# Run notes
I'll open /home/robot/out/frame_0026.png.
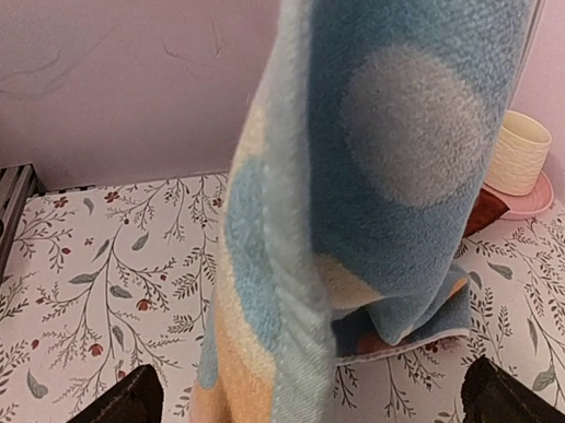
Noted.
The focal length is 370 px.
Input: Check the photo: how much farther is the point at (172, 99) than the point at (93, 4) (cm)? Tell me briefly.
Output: Roughly 10.2 centimetres.
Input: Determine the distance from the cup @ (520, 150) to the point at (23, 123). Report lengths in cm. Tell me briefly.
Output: Close to 62.4 centimetres.
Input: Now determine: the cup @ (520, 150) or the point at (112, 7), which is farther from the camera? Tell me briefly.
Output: I'd go with the cup @ (520, 150).
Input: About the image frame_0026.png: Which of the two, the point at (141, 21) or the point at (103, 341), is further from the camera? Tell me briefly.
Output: The point at (141, 21) is more distant.
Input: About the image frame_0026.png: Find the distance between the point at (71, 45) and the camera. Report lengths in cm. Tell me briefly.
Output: 34.9 centimetres.
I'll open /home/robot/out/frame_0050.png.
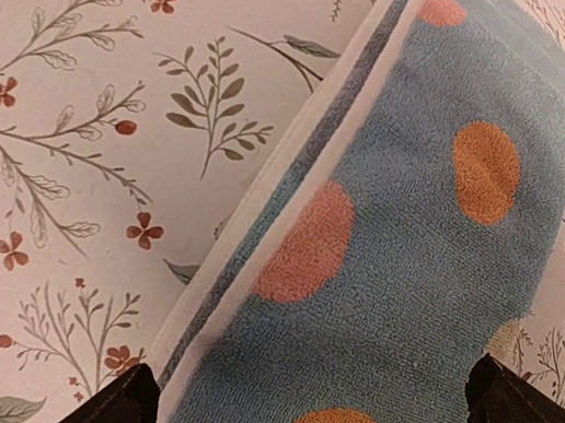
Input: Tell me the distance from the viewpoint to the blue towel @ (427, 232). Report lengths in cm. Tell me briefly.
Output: 13.3 centimetres or so.
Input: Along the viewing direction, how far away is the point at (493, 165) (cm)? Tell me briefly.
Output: The camera is 14.2 centimetres from the point at (493, 165).
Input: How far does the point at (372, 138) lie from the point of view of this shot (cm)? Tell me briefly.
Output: Roughly 13.0 centimetres.
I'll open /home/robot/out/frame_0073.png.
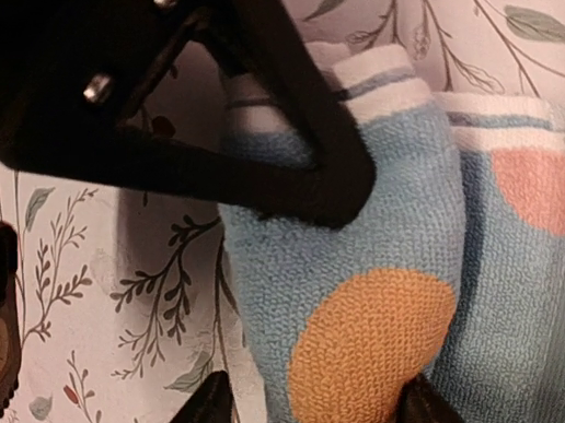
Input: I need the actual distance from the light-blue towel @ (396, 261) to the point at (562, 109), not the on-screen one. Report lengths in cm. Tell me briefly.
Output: Somewhere around 7.8 centimetres.
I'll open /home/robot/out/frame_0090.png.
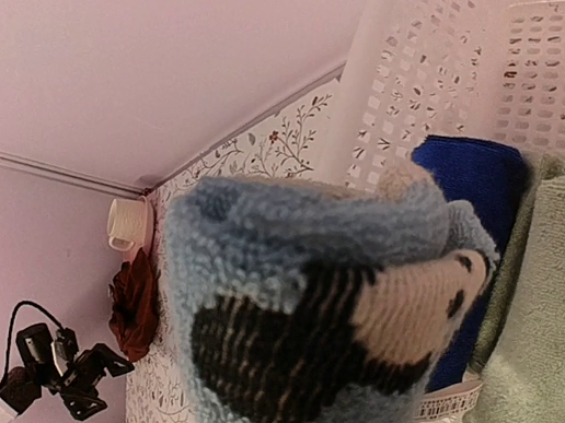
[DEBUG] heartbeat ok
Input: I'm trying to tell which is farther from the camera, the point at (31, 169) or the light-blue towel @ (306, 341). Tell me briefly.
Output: The point at (31, 169) sits farther back.
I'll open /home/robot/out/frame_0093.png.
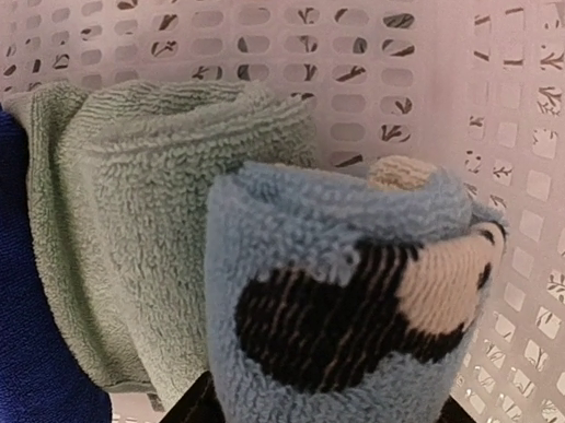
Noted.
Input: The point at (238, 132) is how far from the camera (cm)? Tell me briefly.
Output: I'd say 8.3 centimetres.
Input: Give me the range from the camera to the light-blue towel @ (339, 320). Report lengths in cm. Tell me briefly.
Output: Around 5.1 centimetres.
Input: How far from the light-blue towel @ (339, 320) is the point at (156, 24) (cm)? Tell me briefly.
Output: roughly 12.0 centimetres
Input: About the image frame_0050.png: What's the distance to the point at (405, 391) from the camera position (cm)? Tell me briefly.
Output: Approximately 12.9 centimetres.
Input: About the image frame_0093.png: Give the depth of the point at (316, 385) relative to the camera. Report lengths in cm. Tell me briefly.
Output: I'd say 5.4 centimetres.
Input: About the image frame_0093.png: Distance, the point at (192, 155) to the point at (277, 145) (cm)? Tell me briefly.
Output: They're about 2.0 centimetres apart.
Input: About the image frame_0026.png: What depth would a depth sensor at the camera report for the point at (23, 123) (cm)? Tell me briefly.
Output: 38.7 centimetres or so.
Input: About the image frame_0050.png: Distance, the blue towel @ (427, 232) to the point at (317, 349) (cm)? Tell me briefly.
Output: The distance is about 5.9 centimetres.
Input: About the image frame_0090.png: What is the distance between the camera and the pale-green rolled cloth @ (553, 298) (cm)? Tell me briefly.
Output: 13.0 centimetres or so.
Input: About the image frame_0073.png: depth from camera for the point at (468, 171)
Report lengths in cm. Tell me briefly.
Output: It's 9.7 centimetres away.
